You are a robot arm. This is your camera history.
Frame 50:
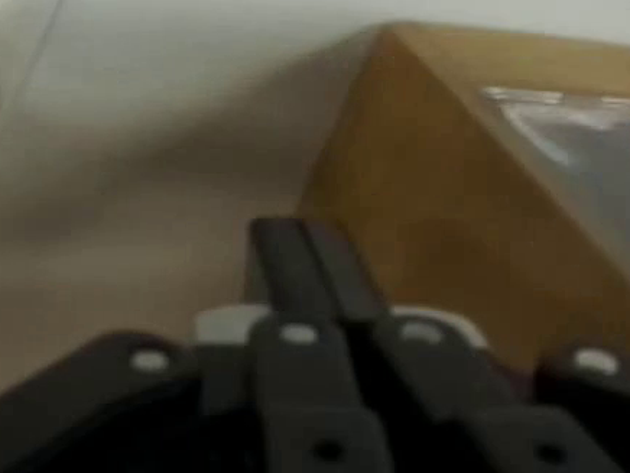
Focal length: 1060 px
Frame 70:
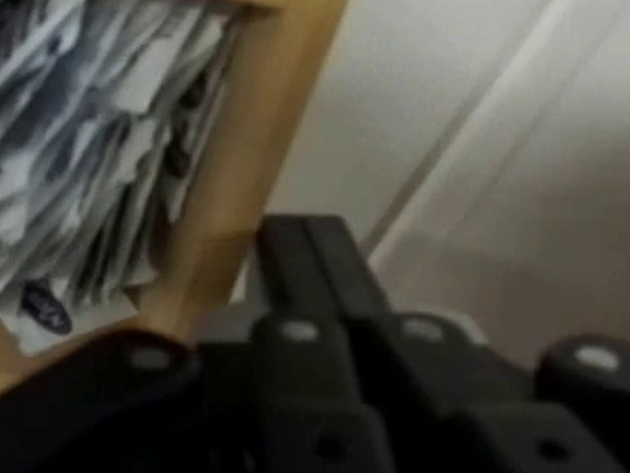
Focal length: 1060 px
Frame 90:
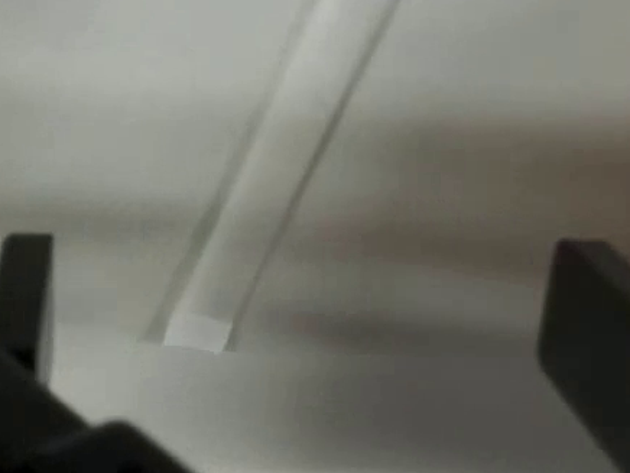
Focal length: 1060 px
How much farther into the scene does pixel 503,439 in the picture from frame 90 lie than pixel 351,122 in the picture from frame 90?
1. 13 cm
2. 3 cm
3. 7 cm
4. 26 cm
3
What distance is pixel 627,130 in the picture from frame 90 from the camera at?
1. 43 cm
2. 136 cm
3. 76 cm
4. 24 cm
4
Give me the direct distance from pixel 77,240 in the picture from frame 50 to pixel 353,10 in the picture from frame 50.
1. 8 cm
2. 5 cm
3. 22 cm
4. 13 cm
1
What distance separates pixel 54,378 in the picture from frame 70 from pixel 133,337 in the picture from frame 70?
1 cm
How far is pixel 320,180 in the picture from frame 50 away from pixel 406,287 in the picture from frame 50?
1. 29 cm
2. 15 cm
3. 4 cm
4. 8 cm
3
